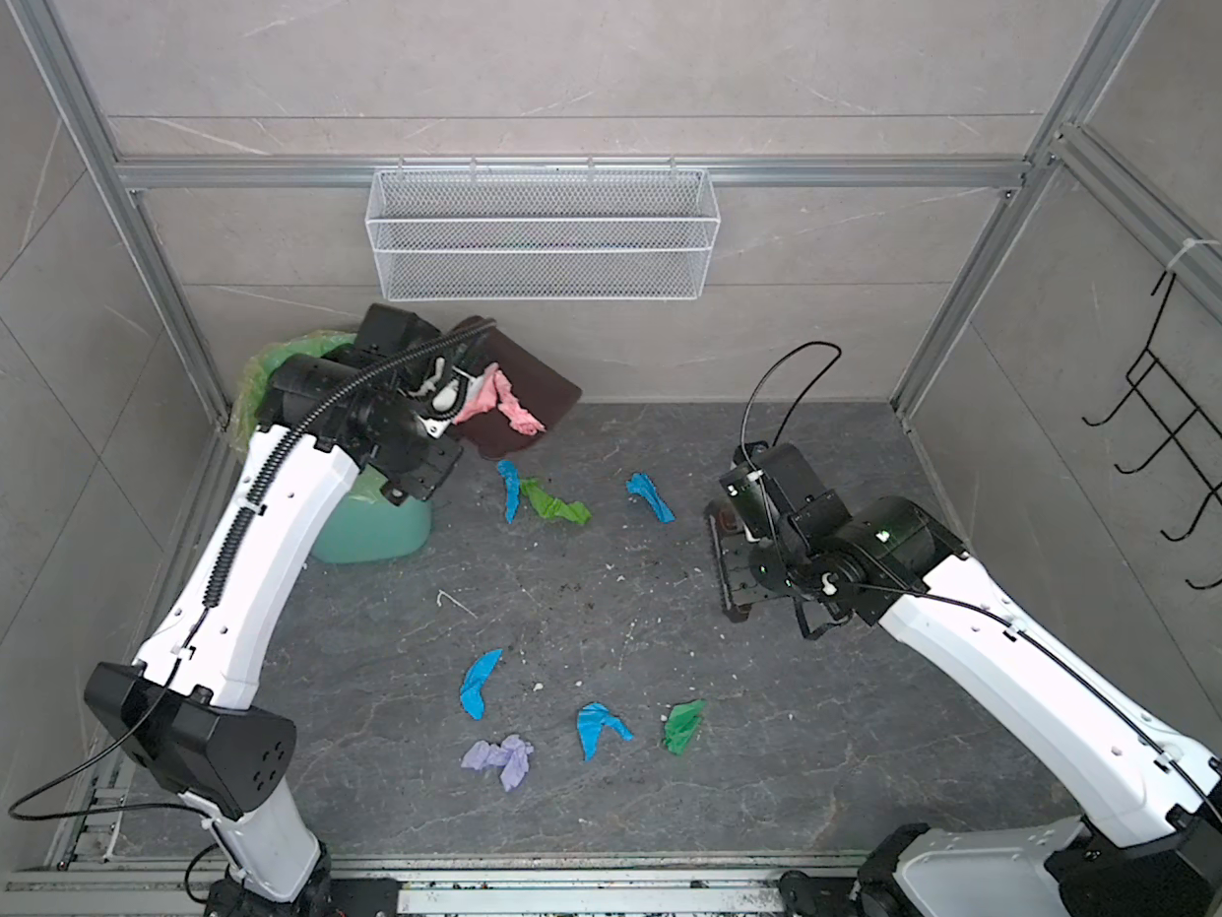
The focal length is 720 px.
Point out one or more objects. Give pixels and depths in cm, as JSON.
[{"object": "blue paper scrap", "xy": [641, 484], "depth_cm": 110.7}, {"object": "lime green paper scrap", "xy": [571, 510], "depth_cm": 106.9}, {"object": "white wire mesh basket", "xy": [432, 235], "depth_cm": 91.3}]
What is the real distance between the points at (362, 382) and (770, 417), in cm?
91.3
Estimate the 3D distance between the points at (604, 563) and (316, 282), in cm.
60.1
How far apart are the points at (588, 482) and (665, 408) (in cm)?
21.8
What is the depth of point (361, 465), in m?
0.52
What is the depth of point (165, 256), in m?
1.04
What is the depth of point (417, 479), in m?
0.67
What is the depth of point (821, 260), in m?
1.05
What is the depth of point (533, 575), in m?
1.02
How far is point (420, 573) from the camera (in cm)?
102.9
